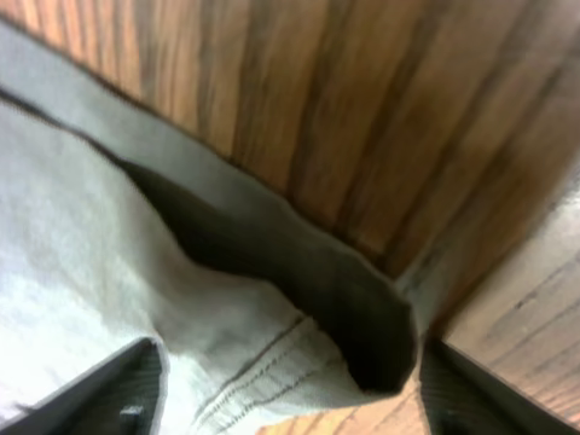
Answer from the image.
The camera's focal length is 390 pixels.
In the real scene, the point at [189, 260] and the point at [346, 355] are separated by 0.042 metres, point to point.
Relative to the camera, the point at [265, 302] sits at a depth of 0.082 metres.
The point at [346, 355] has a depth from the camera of 0.092 metres.
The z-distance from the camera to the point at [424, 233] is 0.073 metres.
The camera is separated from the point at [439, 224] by 0.071 metres.
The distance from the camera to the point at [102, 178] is 0.076 metres.
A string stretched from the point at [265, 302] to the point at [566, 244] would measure 0.057 metres.
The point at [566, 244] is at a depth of 0.068 metres.
